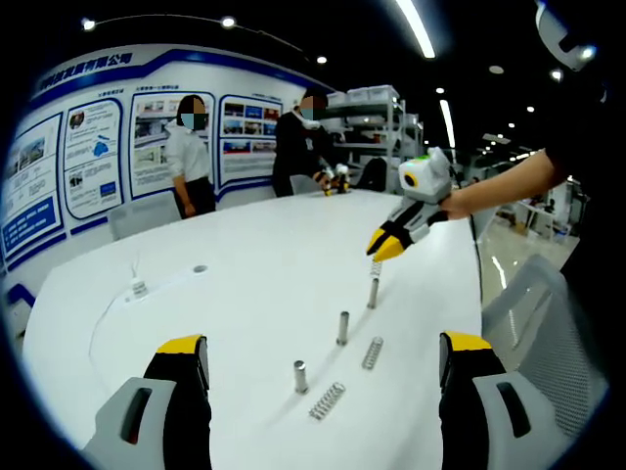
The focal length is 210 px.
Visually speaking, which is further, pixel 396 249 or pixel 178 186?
pixel 178 186

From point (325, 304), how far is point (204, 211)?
4.457 ft

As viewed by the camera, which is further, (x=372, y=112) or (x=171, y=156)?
(x=372, y=112)

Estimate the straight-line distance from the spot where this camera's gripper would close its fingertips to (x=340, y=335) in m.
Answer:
0.171

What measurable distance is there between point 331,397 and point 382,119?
3.557 metres

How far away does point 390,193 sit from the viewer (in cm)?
223.7

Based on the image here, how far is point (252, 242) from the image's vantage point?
628 millimetres

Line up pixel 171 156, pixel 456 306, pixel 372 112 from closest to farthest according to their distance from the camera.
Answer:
1. pixel 456 306
2. pixel 171 156
3. pixel 372 112

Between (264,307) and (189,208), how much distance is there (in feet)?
4.013

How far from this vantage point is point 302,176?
1.567m

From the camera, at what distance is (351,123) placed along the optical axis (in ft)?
10.771

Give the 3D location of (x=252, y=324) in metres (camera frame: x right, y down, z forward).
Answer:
(-0.109, 0.137, 0.305)

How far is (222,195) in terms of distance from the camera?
2179mm

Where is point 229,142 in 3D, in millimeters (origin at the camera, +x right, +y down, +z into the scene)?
(-1035, -1116, 2025)

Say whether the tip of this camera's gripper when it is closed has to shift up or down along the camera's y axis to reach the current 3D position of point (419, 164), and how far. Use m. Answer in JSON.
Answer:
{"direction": "up", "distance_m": 0.173}

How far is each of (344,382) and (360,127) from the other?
3.883 meters

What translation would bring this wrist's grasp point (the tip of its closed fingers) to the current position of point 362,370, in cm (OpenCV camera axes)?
(5.2, 11.2, 11.3)

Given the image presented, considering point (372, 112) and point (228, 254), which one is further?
point (372, 112)

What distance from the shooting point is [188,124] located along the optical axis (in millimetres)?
1126

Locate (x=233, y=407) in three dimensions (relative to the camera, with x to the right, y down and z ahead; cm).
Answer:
(-10.0, 19.3, 16.5)

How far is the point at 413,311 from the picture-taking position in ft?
1.100

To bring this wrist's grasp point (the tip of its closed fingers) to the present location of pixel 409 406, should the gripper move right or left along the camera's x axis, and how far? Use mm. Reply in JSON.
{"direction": "right", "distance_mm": 102}

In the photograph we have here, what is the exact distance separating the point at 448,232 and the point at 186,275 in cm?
94.0

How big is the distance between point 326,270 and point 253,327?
8.94 inches

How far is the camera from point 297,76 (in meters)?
2.408

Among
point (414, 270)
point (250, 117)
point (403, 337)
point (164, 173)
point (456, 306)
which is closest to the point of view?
point (403, 337)

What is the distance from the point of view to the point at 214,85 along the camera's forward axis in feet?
5.184
